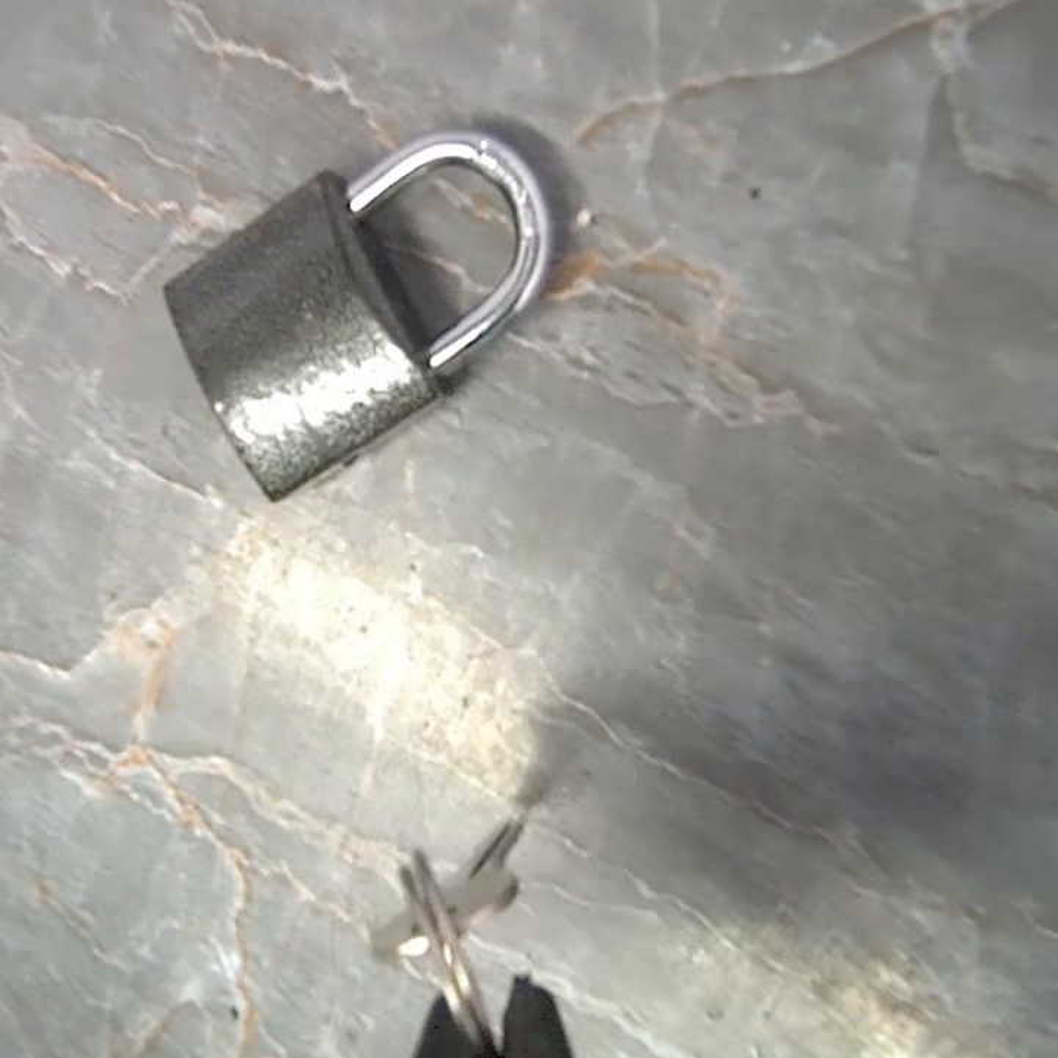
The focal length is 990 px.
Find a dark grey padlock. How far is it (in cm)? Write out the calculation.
Location: (308, 360)
Opposite edges: (208, 397), (539, 182)
Size in pixels = sqrt((539 - 208)^2 + (397 - 182)^2) = 395 px
Physical size: about 5.0 cm
Depth = focal length * physical size / size in pixels = 990 * 5.0 / 395 = 12.5 cm
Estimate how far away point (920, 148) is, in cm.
11.9
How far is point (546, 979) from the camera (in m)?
0.139
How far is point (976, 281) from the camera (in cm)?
11.8
